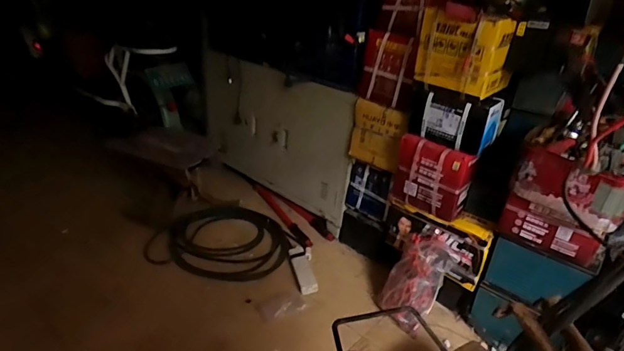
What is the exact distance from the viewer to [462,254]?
1164mm

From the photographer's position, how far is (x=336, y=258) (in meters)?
1.424

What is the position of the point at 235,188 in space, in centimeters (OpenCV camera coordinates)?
(-34.0, 6.0, 185.1)

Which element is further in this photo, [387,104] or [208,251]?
[208,251]

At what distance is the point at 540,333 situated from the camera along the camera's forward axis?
32.0 cm

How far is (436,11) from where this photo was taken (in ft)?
3.419

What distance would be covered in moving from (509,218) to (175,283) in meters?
0.948

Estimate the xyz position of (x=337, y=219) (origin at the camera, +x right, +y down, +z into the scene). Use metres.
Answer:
(0.096, 0.167, 1.561)

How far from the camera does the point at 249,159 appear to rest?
1.861 meters

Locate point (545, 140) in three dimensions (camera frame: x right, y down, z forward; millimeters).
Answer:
(565, -86, 1002)

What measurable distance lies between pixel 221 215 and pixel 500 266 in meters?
0.963

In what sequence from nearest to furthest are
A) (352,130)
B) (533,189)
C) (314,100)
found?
(533,189)
(352,130)
(314,100)

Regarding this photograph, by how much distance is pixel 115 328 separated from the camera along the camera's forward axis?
1096 millimetres

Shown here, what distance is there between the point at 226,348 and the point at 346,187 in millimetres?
672

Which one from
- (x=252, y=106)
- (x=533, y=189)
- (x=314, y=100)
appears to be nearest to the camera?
(x=533, y=189)

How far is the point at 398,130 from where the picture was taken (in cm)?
123.8

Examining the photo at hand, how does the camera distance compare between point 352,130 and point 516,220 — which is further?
point 352,130

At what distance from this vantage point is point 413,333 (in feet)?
3.817

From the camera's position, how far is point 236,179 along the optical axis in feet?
6.375

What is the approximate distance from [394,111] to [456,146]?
0.236 m

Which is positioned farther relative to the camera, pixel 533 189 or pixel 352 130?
pixel 352 130

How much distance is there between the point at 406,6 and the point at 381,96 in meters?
0.268

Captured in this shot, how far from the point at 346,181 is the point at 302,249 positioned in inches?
11.22
